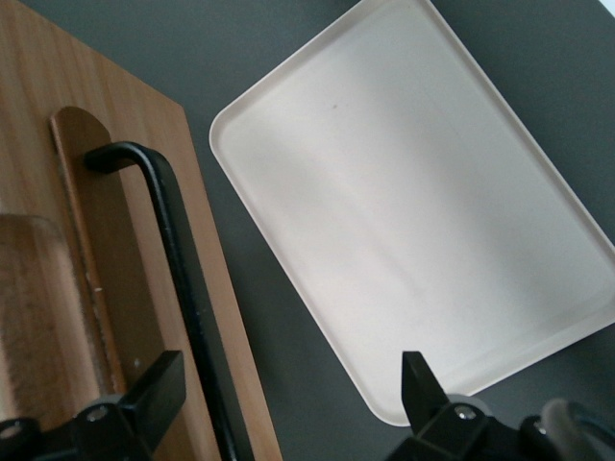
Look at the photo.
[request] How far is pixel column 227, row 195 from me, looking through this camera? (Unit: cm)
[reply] I'd estimate 41.6cm.
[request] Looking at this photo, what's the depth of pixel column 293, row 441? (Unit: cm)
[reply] It's roughly 39.9cm from the lens.
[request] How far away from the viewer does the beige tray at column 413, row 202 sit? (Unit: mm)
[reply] 372mm from the camera.
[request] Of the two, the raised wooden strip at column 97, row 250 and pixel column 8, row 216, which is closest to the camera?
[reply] Pixel column 8, row 216 is the nearer one.
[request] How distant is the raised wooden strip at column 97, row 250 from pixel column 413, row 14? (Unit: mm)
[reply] Around 374mm, point to point.
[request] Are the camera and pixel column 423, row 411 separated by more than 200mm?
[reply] no
